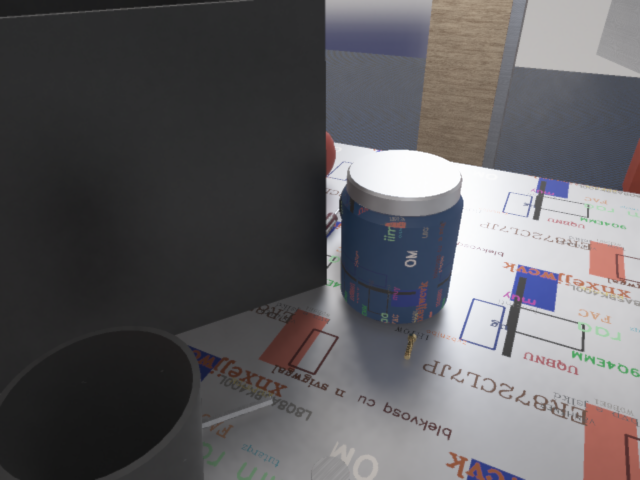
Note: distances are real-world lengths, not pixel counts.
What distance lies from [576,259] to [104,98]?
401 millimetres

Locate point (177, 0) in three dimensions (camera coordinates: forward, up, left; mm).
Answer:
(595, 302, 179)

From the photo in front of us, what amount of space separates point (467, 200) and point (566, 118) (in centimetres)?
302.2

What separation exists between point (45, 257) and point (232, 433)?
0.503 feet

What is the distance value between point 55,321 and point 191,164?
0.441ft

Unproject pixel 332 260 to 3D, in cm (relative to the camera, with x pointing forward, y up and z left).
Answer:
(43.2, -1.9, -1.1)

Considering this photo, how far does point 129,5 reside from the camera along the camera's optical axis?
1.894ft

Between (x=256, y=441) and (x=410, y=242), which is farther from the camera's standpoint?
(x=410, y=242)

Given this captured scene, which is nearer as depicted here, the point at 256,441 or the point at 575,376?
the point at 256,441

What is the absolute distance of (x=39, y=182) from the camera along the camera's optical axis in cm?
26.0

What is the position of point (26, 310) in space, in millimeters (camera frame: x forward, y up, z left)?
(292, -44, 181)

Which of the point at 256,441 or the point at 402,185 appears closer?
the point at 256,441

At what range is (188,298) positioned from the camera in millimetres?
343

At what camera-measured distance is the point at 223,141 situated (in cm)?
29.8

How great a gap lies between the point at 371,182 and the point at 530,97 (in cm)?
363.4

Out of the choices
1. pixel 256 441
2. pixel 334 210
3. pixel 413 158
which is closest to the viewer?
pixel 256 441

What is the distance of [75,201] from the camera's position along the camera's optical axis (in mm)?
274

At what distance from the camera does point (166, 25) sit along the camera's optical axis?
0.251 m

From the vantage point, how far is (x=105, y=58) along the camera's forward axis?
0.246m

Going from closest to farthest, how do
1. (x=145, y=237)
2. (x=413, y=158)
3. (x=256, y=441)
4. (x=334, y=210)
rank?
(x=256, y=441), (x=145, y=237), (x=413, y=158), (x=334, y=210)

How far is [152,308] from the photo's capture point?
0.333m

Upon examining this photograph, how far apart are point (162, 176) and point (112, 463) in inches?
6.38

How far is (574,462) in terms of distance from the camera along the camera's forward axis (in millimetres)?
266
